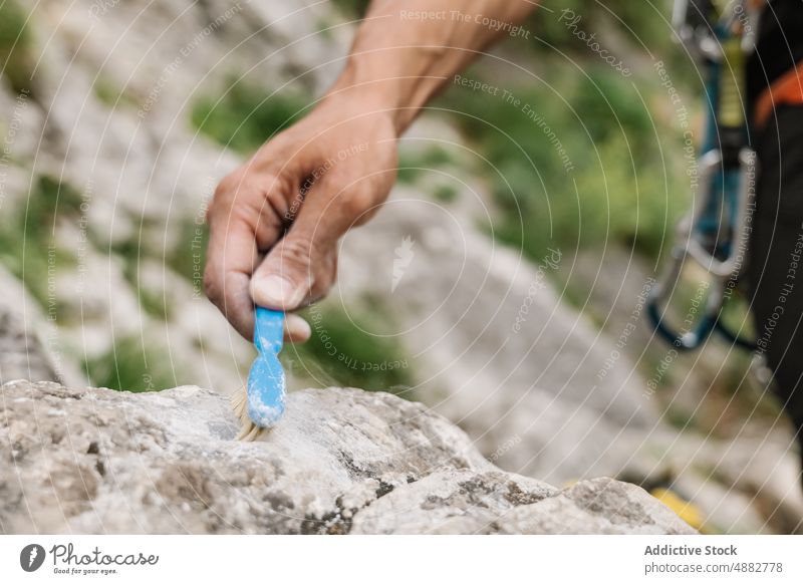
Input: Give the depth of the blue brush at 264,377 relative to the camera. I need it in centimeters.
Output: About 73.8cm.
